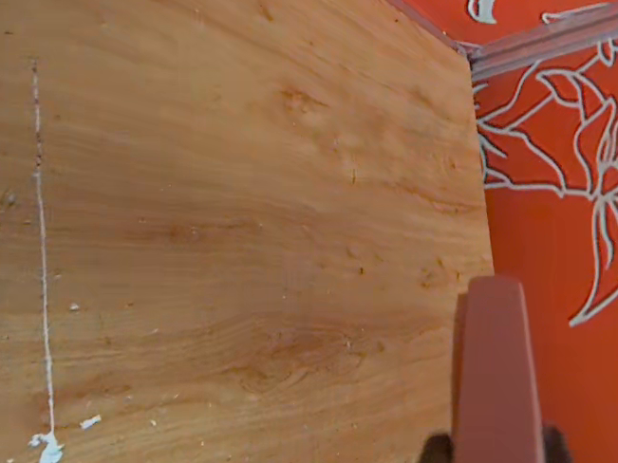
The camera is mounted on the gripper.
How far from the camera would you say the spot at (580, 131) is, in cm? The spot at (580, 131) sits about 80.0 cm away.
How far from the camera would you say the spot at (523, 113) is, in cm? The spot at (523, 113) sits about 85.6 cm away.
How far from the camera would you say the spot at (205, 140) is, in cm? The spot at (205, 140) sits about 45.2 cm away.
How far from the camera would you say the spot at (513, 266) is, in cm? The spot at (513, 266) sits about 85.3 cm away.
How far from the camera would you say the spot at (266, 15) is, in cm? The spot at (266, 15) sits about 51.4 cm away.
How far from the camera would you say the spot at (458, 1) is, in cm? The spot at (458, 1) sits about 74.3 cm away.
